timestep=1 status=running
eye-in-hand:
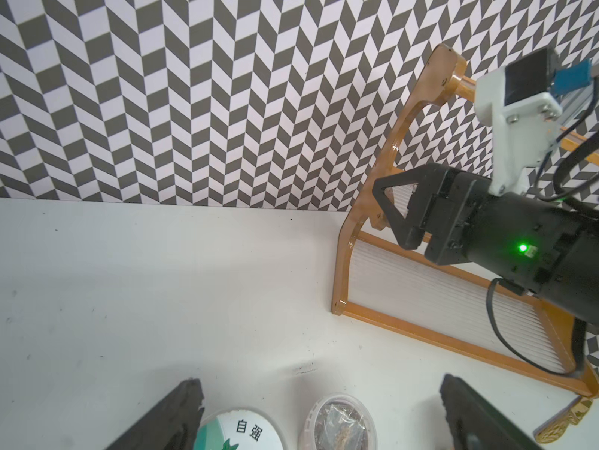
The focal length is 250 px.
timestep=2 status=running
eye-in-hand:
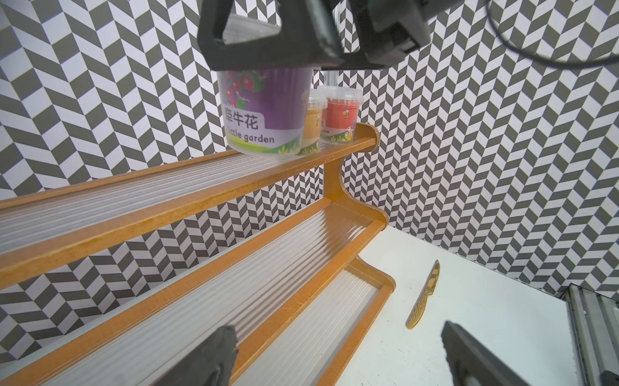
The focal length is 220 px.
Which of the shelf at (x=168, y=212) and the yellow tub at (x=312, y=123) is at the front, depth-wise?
The shelf.
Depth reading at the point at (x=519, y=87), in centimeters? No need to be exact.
43 cm.
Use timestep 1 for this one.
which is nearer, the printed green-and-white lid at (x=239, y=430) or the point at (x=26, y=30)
The printed green-and-white lid at (x=239, y=430).
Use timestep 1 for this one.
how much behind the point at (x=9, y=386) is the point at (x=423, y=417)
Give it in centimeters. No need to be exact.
8 cm.
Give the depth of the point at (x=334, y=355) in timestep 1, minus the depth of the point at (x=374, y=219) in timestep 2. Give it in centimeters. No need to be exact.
-6 cm.
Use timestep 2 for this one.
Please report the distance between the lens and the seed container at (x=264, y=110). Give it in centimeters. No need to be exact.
13 cm.
